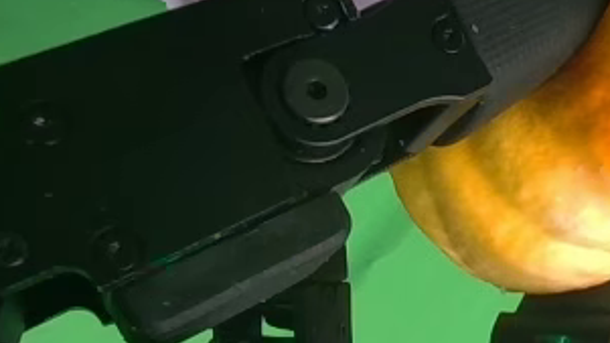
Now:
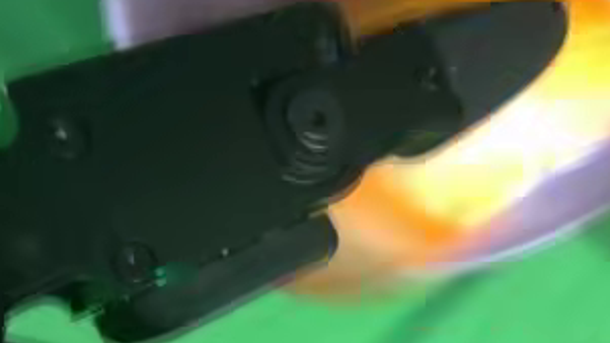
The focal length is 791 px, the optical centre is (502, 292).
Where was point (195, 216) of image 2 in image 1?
on the gripper
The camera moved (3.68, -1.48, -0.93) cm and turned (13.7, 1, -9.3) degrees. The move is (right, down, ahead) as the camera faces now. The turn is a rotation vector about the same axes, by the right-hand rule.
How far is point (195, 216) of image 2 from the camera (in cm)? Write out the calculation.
In image 1: it moves with the camera, so can't triangulate
Depth ≈ 7.5 cm
